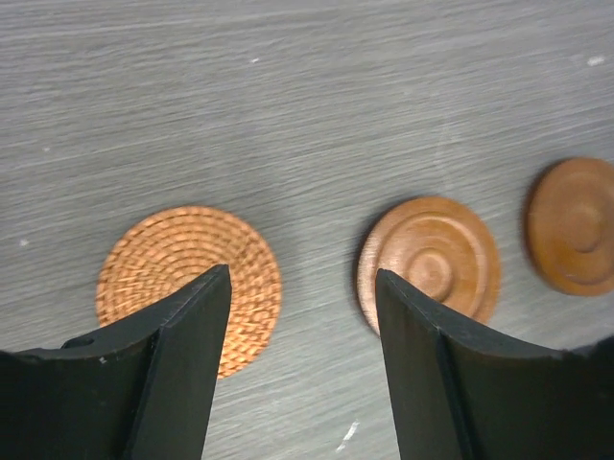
Q: If the gripper moves 2.9 in in the direction it points, is it still short of the ringed wooden coaster at column 177, row 243, or not? Answer yes or no.
A: no
Q: So is the ringed wooden coaster at column 177, row 243 left of the fingers, or right of them?
A: left
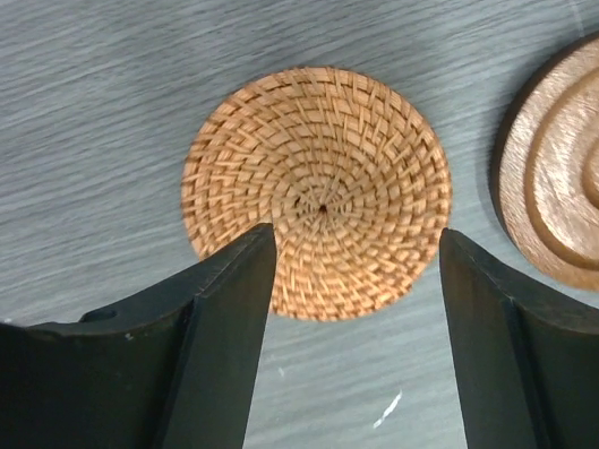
Q: If the gripper moves 2.1 in in the direction it points, is it still short of the woven coaster at column 318, row 153, or not? Answer yes or no.
A: no
Q: So is the woven coaster at column 318, row 153 left of the fingers, or right of them?
A: left
